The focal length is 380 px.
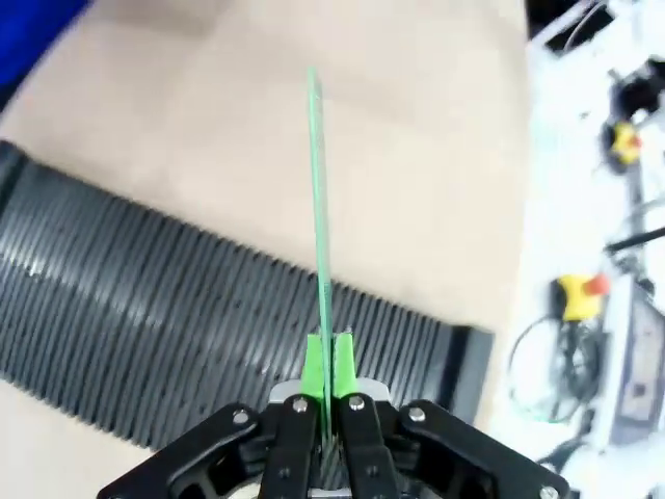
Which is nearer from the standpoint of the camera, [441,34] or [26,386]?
[26,386]

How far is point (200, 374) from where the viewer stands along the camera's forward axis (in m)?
0.264

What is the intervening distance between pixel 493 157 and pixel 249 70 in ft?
1.002

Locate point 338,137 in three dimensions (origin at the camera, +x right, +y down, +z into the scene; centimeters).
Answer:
(0.6, -11.8, 36.7)

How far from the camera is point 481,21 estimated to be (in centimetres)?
49.2

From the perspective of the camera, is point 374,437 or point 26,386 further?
point 26,386

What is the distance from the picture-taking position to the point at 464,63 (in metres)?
0.453

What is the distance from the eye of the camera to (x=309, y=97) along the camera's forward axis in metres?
0.361

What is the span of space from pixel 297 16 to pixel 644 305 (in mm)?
858

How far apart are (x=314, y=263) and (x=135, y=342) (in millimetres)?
166

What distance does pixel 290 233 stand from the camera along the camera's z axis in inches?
13.08

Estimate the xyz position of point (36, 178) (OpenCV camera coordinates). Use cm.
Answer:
(-25.1, -6.5, 24.5)

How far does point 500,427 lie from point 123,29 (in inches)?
29.75

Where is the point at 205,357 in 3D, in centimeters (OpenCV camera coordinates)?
(-9.6, 7.7, 26.8)

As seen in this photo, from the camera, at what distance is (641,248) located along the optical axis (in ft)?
2.319

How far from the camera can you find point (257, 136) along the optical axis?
340 millimetres

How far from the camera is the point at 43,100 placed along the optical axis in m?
0.275

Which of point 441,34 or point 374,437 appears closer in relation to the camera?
point 374,437

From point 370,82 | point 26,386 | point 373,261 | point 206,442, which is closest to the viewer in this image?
point 206,442

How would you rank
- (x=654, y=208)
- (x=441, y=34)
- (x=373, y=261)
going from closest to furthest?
1. (x=373, y=261)
2. (x=441, y=34)
3. (x=654, y=208)

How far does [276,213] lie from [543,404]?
0.571m

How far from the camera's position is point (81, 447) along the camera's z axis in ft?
0.742

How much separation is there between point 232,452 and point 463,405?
0.865 ft
